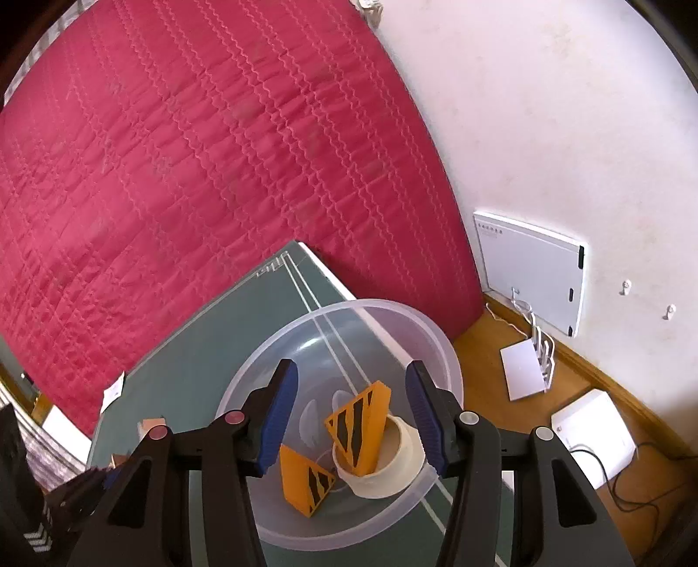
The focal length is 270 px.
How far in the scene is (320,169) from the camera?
24.37 inches

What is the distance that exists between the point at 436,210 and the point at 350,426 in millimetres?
765

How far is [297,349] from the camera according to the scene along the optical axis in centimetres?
28.4

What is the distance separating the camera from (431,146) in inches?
27.28

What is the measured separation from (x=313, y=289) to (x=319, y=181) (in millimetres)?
360

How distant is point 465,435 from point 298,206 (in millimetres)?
647

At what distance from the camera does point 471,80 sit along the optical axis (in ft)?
1.407

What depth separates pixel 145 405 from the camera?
0.382 m

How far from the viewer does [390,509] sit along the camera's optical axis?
0.355 ft

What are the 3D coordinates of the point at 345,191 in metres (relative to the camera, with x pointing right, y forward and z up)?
(-0.011, 0.658, 0.269)

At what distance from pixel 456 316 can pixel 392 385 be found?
2.784ft

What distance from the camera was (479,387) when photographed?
2.804 ft

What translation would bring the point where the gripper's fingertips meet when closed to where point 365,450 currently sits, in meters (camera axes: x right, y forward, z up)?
(0.008, 0.006, -0.051)

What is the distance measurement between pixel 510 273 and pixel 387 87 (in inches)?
26.87

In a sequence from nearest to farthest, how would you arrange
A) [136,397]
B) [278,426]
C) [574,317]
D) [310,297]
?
[278,426], [310,297], [136,397], [574,317]

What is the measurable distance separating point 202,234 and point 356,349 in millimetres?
519

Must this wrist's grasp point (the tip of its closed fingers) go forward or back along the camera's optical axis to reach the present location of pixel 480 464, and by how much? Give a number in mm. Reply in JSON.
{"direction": "back", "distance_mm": 76}

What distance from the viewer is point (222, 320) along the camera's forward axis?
0.482 m

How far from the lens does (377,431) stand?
14.3cm

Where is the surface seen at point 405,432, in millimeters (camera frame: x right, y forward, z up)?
(36, 153, -87)

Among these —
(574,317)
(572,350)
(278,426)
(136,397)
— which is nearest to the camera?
(278,426)

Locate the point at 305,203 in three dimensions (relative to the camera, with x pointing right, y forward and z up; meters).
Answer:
(-0.111, 0.638, 0.231)

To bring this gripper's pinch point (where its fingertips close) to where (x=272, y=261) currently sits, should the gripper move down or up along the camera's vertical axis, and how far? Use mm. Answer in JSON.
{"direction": "up", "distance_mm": 113}

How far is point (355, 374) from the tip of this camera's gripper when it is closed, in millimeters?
118

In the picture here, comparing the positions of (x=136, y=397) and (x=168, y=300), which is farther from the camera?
(x=168, y=300)

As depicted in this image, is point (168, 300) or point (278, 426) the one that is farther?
point (168, 300)

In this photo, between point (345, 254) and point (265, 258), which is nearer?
point (265, 258)
